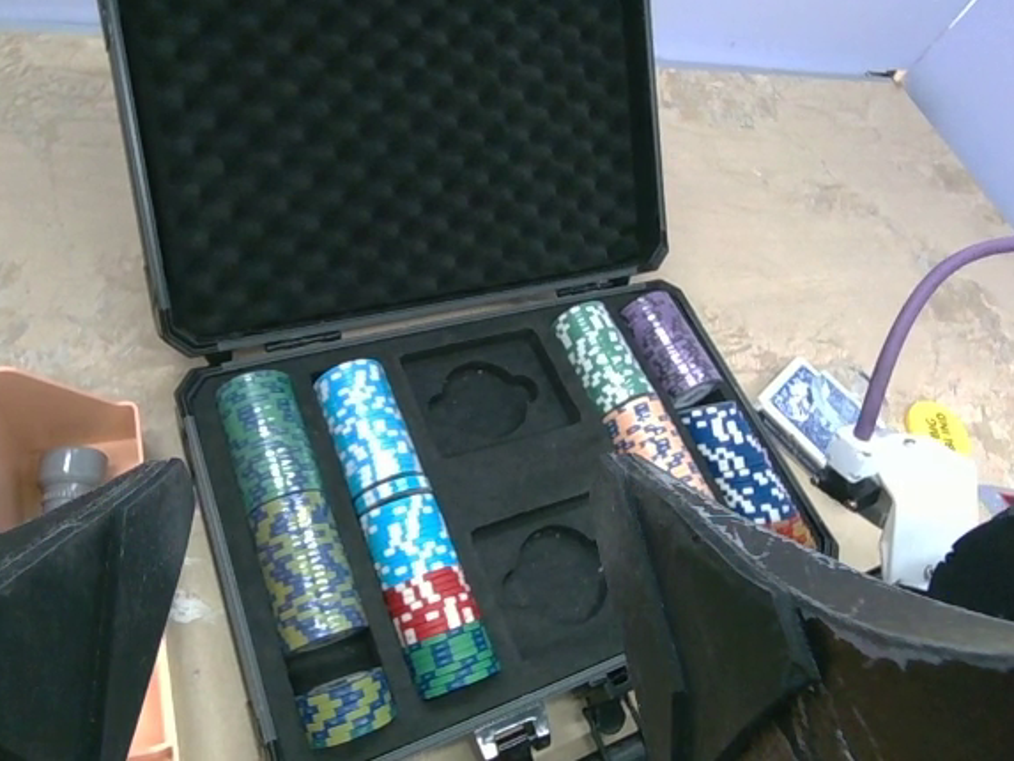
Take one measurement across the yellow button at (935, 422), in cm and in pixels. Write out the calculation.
True span ≈ 5.4 cm
Opposite edges: (907, 410), (969, 436)
Apparent span = √((969 - 907)² + (436 - 410)²) = 67 px
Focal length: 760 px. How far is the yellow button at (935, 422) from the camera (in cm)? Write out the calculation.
Distance from the camera = focal length · true span / apparent span = 760 · 5.4 / 67 = 61.3 cm
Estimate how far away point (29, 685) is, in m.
0.09
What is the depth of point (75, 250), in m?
0.47
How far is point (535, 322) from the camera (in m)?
0.47
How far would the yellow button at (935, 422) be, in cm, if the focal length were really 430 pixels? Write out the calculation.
Distance from the camera = focal length · true span / apparent span = 430 · 5.4 / 67 = 34.7 cm
